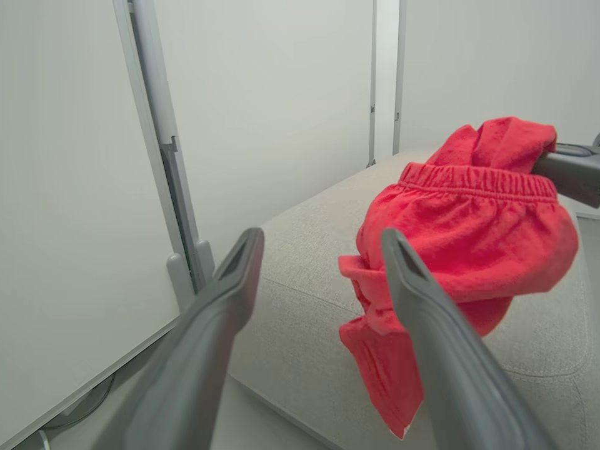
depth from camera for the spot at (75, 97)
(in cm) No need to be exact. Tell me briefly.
Roughly 53 cm from the viewpoint.
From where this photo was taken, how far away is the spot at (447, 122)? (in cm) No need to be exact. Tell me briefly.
Looks like 118 cm.
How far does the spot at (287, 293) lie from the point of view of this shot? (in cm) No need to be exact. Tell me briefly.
About 43 cm.
